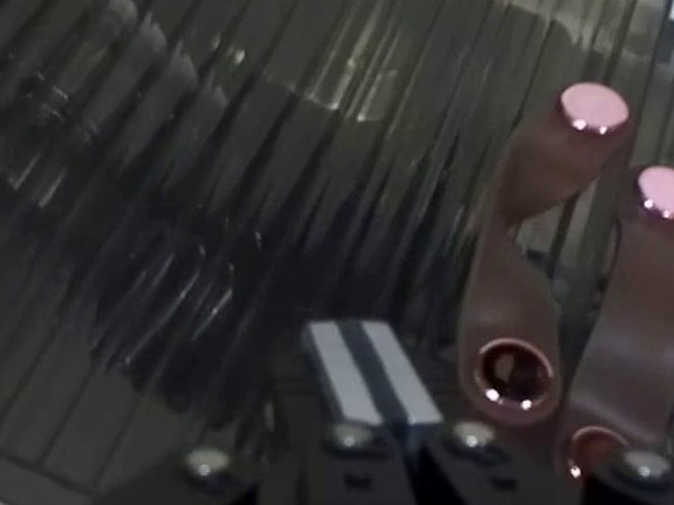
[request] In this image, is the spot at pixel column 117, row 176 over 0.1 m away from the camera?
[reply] Yes
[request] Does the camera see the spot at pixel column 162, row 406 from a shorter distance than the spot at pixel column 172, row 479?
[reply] No
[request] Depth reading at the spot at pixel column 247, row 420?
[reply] Approximately 0.213 m
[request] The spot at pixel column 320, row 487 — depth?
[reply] Approximately 0.120 m
